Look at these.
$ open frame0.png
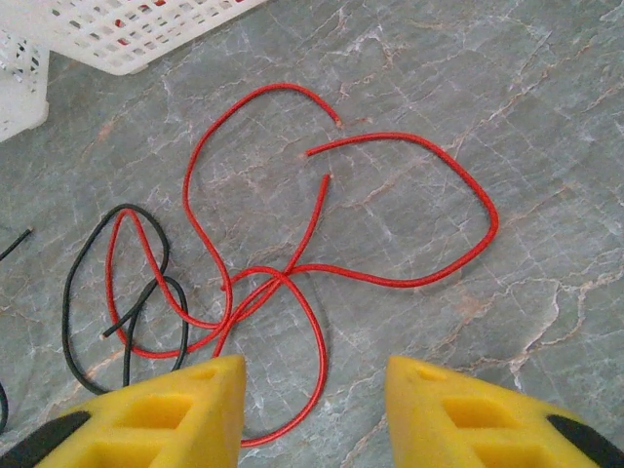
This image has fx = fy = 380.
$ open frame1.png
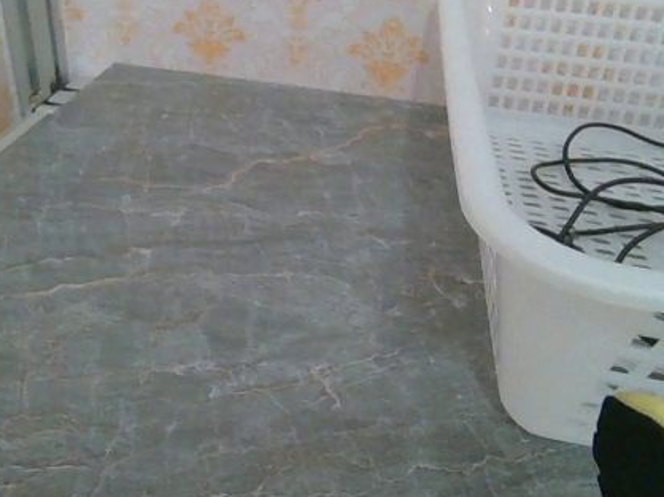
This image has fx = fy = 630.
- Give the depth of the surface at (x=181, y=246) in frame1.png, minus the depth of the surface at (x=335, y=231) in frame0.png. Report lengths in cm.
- 11.7 cm
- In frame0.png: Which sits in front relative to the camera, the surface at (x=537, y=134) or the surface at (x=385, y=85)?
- the surface at (x=537, y=134)
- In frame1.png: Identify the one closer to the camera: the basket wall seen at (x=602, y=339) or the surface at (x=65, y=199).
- the basket wall seen at (x=602, y=339)
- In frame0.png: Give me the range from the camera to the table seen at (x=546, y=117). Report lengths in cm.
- 17.5 cm
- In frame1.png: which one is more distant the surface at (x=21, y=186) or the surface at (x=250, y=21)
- the surface at (x=250, y=21)
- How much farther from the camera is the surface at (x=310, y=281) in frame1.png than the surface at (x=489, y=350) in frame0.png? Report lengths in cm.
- 14.9 cm
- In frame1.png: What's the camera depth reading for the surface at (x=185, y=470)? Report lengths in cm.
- 21.8 cm
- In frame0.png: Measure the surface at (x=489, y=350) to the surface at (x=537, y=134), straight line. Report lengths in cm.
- 10.0 cm
